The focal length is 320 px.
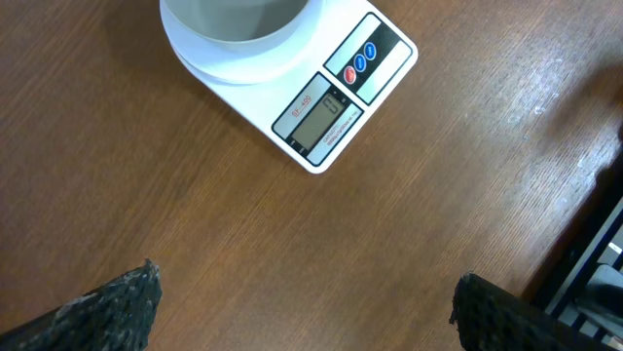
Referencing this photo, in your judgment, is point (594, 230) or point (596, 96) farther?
point (596, 96)

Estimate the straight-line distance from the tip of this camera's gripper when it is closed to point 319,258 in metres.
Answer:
0.205

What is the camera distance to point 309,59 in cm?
28.2

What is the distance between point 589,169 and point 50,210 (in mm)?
518

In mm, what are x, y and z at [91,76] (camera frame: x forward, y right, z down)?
(307, -216, -97)

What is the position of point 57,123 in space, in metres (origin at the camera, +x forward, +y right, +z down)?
(0.304, -0.247, -0.051)

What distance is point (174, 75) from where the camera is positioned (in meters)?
0.306

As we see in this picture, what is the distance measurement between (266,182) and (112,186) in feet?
0.484

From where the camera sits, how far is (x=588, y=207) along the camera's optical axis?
29.8 centimetres

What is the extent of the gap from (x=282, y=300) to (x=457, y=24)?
0.314 meters

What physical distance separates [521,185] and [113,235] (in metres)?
0.391

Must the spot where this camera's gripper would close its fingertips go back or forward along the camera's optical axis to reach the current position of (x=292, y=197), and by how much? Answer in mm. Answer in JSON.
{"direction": "forward", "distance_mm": 204}

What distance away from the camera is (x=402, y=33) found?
0.291m

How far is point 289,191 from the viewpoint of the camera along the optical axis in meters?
0.299

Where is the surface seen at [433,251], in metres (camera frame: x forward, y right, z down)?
(0.296, 0.114, 0.070)

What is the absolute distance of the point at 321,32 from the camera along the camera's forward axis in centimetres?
28.3

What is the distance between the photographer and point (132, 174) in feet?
0.986

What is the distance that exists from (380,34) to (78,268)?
0.356 m

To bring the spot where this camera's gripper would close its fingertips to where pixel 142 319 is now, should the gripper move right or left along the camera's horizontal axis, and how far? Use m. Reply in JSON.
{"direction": "left", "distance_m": 0.046}

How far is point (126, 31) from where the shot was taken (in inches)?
12.18

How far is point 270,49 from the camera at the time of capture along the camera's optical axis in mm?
260

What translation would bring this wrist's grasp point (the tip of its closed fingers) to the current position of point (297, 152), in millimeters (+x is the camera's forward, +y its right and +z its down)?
(188, -12, -55)

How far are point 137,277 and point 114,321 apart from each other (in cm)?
1.3
